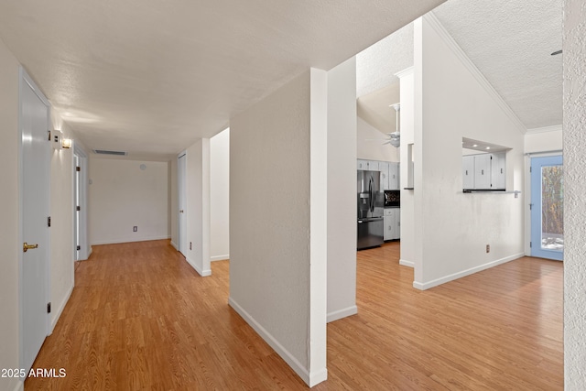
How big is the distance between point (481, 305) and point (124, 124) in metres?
4.82

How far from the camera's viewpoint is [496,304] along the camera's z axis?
3.20m

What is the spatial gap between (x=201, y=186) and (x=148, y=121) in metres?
1.37

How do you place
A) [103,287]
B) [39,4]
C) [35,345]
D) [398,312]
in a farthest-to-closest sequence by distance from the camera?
1. [103,287]
2. [398,312]
3. [35,345]
4. [39,4]

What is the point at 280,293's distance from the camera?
7.29ft

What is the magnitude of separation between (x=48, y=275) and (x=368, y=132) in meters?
7.84

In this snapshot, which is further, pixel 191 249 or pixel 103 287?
pixel 191 249

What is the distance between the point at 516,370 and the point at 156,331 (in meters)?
2.99

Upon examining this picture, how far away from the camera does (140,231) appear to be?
7484 millimetres

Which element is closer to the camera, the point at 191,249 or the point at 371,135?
the point at 191,249

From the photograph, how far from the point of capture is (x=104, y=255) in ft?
19.0

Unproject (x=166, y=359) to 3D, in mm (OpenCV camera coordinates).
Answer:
(-999, 1291, 2154)

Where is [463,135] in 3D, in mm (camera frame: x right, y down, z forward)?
(2658, -926, 4258)

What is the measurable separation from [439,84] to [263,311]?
384 centimetres

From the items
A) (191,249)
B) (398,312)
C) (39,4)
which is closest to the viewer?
(39,4)

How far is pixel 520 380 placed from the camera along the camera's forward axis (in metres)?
1.89

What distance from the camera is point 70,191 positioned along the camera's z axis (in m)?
3.59

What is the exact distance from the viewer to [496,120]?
491 cm

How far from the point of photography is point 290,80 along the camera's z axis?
81.9 inches

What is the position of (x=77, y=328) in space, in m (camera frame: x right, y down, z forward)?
(-2.09, 1.29, 2.65)

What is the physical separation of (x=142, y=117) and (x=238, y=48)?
2051mm

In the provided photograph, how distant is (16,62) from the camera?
5.82ft

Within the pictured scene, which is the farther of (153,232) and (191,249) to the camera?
(153,232)
